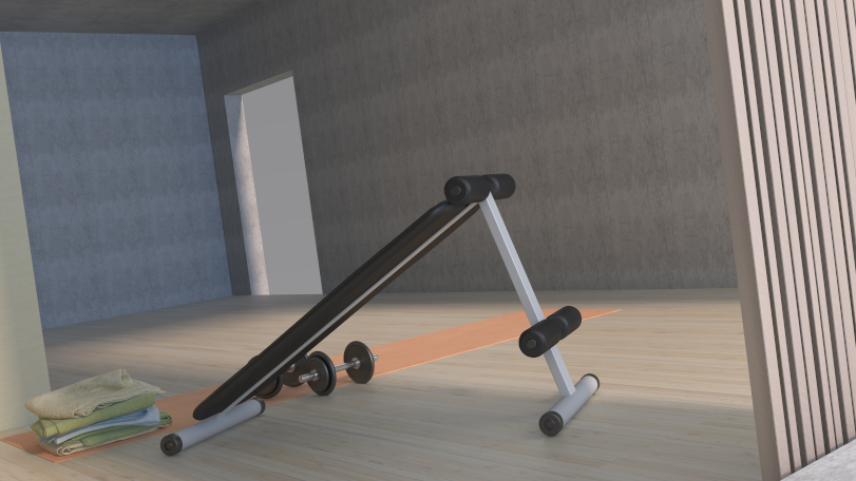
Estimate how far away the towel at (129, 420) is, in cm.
337.4
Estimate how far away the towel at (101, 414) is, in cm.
332.5
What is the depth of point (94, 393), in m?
3.289
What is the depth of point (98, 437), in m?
3.346
